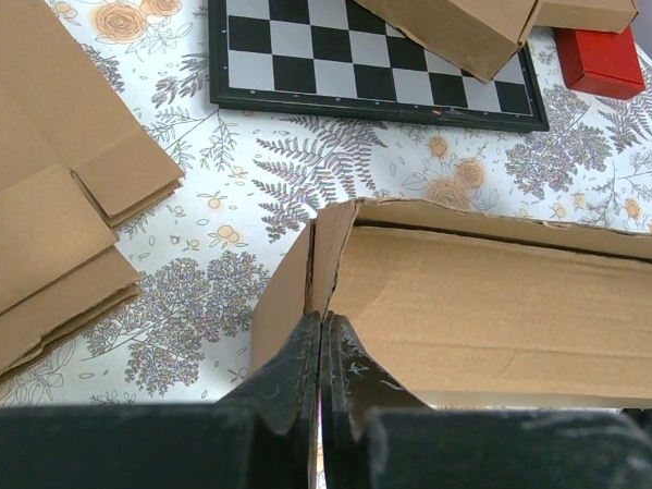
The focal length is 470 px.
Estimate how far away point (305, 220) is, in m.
0.372
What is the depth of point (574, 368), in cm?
20.3
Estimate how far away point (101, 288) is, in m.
0.266
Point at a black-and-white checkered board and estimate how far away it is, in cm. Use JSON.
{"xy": [310, 57], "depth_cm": 39.5}
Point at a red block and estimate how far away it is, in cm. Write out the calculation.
Position in the image: (599, 60)
Edges: (599, 32), (600, 95)
Size in pixels = √((600 − 599)² + (95 − 32)²) = 63 px
True size ≈ 6.8 cm
Depth = focal length × true size ÷ size in pixels = 470 × 6.8 ÷ 63 = 50.7 cm
